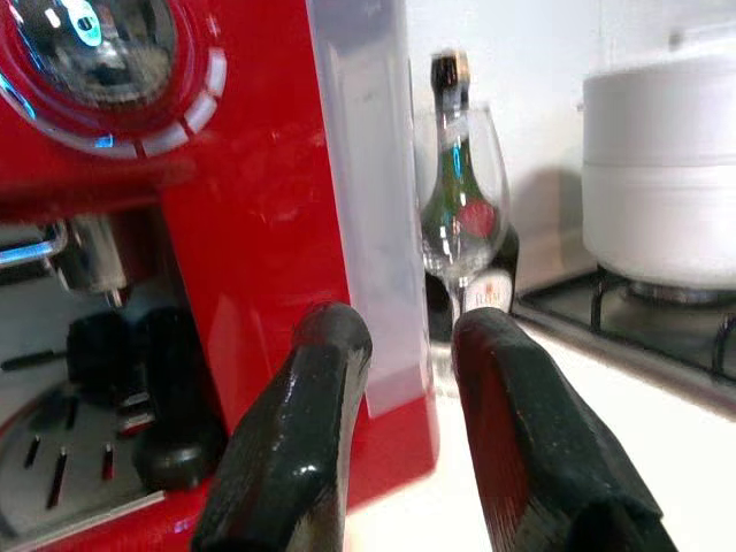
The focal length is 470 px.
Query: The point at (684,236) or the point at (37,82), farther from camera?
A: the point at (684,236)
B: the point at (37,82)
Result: A
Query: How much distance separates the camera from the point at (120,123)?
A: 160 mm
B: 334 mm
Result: A
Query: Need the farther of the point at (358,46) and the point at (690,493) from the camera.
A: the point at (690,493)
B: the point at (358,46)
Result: A
